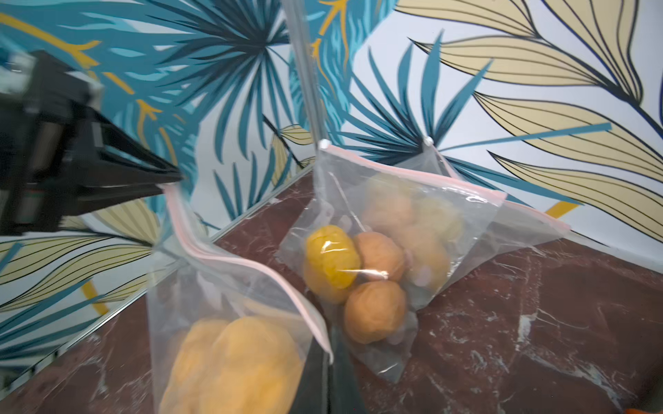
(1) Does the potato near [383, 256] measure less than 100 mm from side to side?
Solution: Yes.
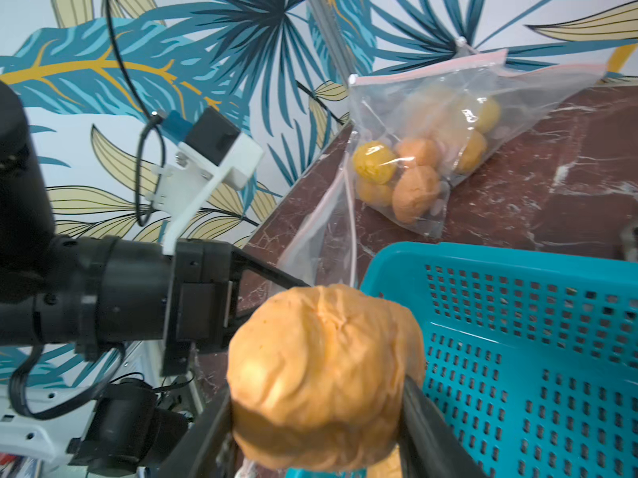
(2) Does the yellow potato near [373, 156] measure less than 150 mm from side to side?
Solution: Yes.
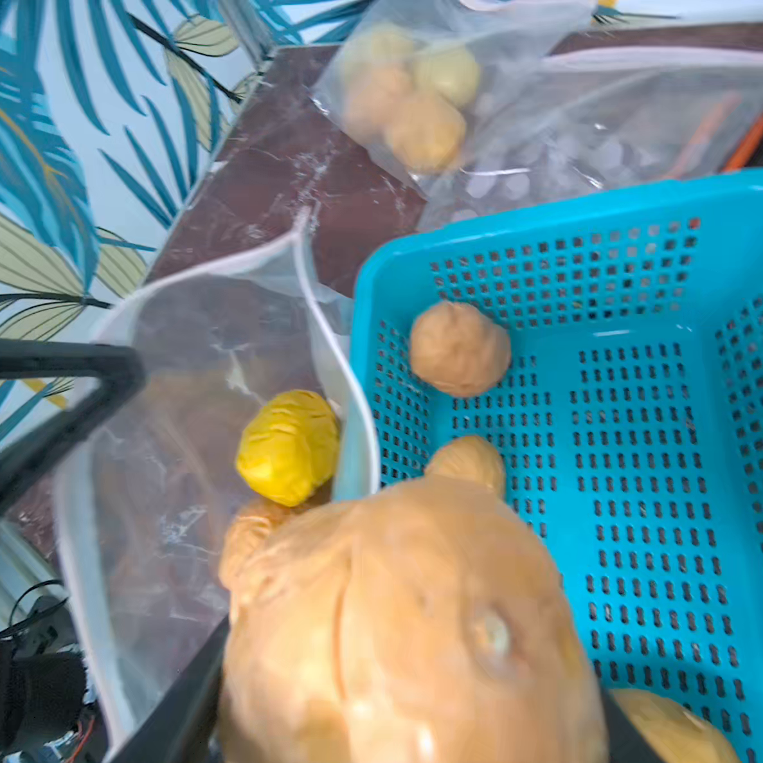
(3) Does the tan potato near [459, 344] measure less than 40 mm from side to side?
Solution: No.
